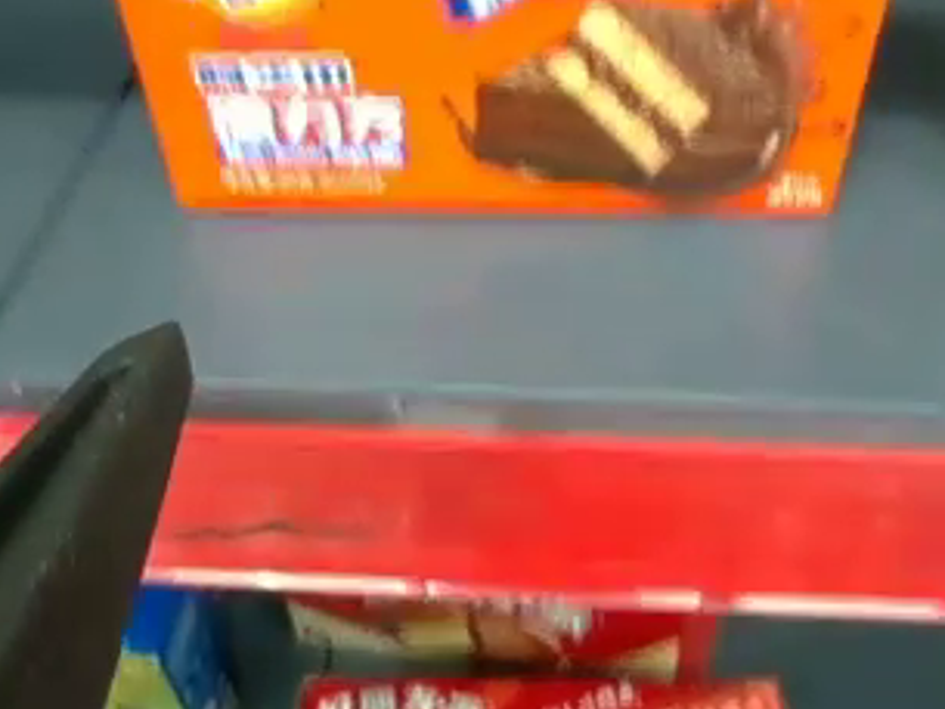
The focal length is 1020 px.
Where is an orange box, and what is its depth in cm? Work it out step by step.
Pixel: (540, 23)
Edge pixels: (125, 24), (878, 24)
Size in the image = 878 - 125 = 753 px
Physical size ≈ 17.0 cm
Depth = focal length * physical size / size in the image = 1020 * 17.0 / 753 = 23.0 cm
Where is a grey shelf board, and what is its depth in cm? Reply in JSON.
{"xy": [742, 326], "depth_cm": 23.8}
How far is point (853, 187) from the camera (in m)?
0.275
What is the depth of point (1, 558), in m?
0.084
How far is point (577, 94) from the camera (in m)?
0.242
